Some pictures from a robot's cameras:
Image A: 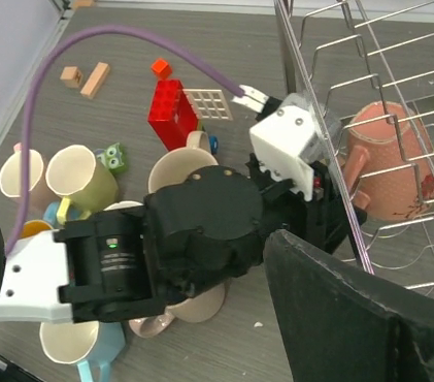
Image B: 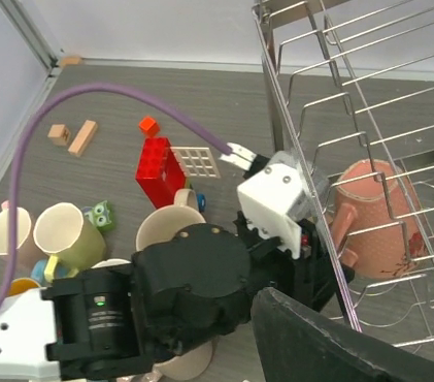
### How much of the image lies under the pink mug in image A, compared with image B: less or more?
More.

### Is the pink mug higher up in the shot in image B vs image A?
No.

